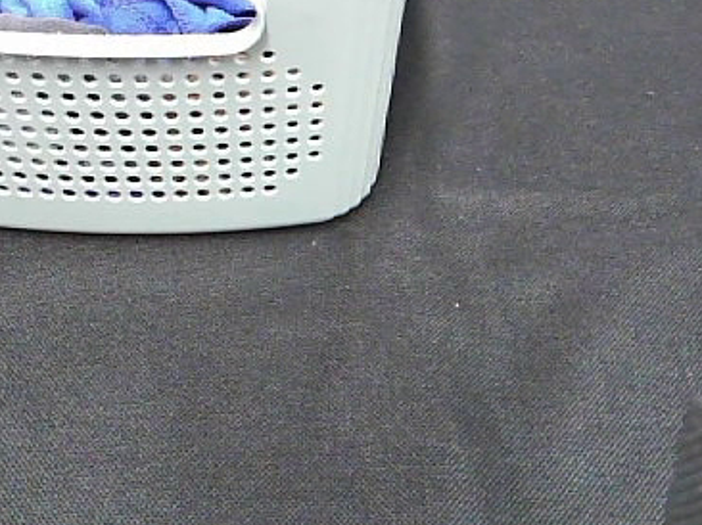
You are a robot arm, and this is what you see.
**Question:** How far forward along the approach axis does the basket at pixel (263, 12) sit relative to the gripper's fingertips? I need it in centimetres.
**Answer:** around 27.6 centimetres

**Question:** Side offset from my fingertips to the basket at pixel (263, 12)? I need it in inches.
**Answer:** 0.4 inches left

